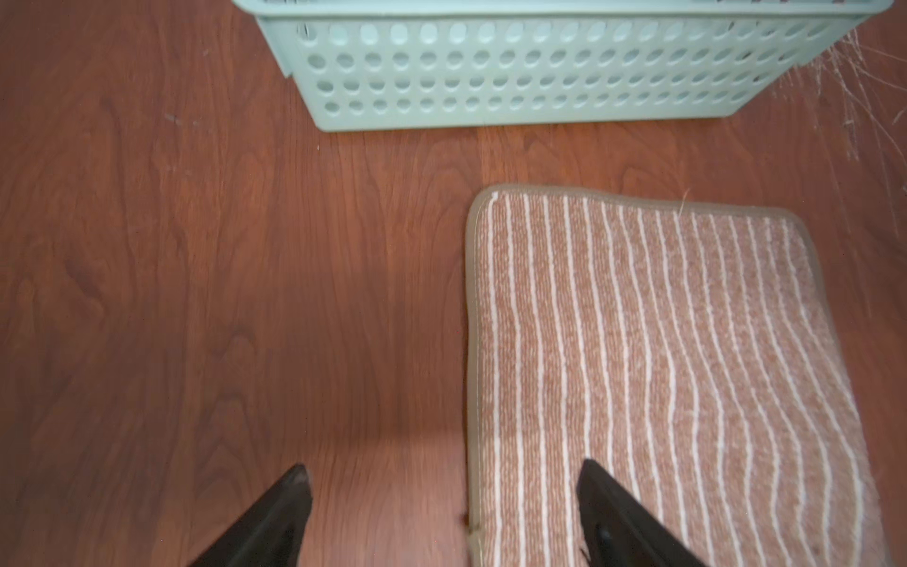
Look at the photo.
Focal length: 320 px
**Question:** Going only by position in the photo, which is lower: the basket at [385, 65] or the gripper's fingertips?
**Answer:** In the photo, the gripper's fingertips appear lower than the basket at [385, 65].

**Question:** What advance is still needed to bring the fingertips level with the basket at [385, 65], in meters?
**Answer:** 0.152 m.

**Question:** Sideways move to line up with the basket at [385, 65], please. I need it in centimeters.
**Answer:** 3.5 cm to the left to line up with the basket at [385, 65].

